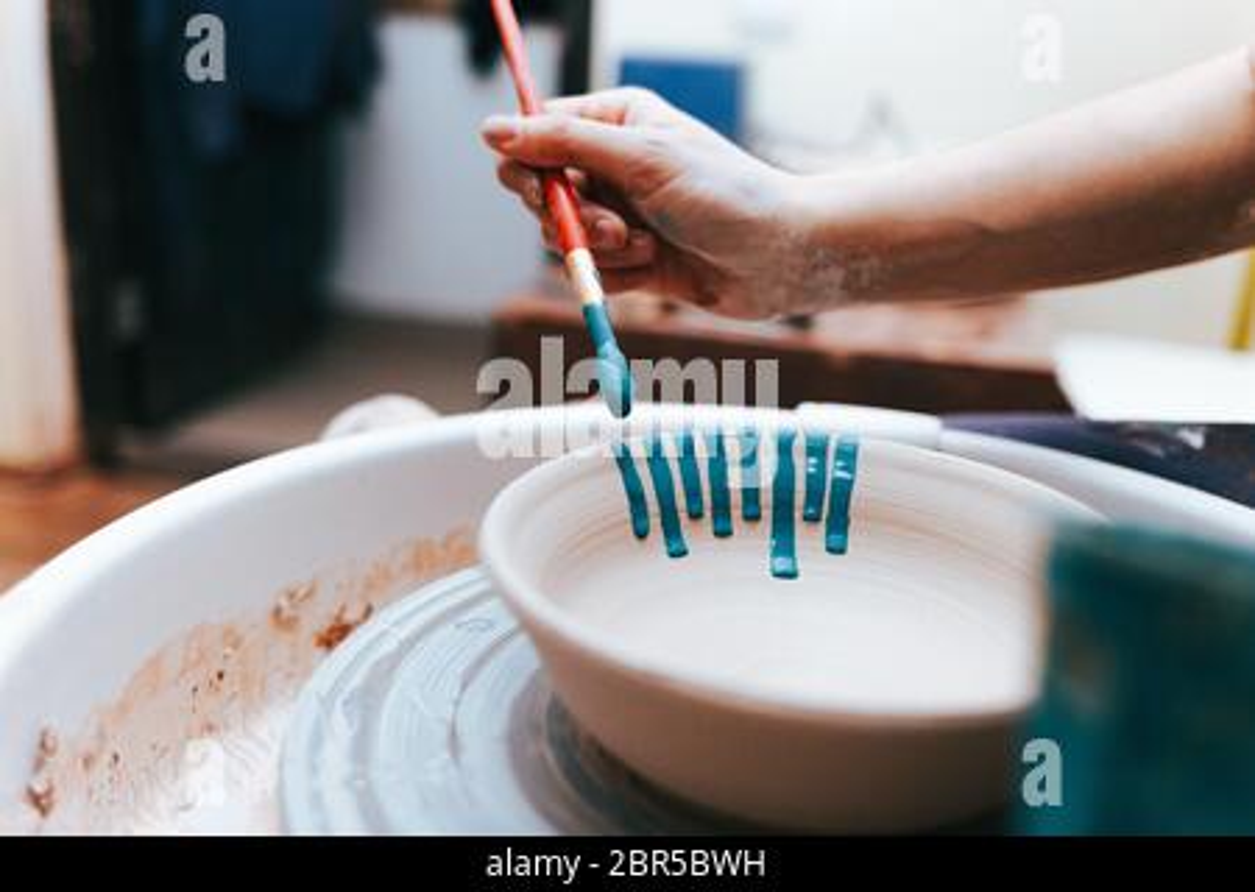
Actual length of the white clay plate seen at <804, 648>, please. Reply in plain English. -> The actual length of the white clay plate seen at <804, 648> is close to 19.8 cm.
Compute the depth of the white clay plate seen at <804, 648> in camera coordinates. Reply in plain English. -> The camera's distance to the white clay plate seen at <804, 648> comes out to 67.6 cm.
